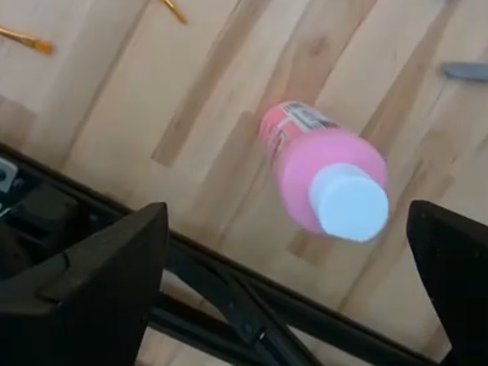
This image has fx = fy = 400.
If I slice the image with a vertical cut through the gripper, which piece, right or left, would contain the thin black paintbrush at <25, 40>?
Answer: Left
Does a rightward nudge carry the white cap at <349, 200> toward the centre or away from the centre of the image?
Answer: Away from the centre
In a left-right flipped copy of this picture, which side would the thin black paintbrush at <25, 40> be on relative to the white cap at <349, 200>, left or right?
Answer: Right
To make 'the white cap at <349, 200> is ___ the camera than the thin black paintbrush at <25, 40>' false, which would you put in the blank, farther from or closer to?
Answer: Farther from
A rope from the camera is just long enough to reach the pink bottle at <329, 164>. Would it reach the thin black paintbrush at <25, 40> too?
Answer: No
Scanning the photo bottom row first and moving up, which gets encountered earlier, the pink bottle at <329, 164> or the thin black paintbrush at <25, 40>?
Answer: The pink bottle
